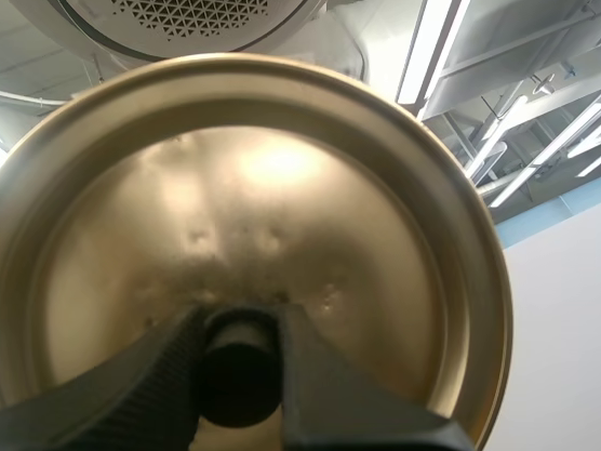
Of the spot at 75,400 and the spot at 435,114, the more distant from the viewpoint is the spot at 435,114.
The camera sees the spot at 597,50 at a depth of 2915 millimeters.
The spot at 276,13 lies at roughly 1130 millimeters from the camera.
Of the two, the spot at 598,246 and the spot at 506,113, the one nearest the camera is the spot at 598,246.
The scene depth at the spot at 274,13 is 1126 millimeters.
The actual distance between the spot at 276,13 and the spot at 435,114 is close to 1767 millimeters.
The distance from the spot at 597,50 to the spot at 75,400 is 3736 millimeters.
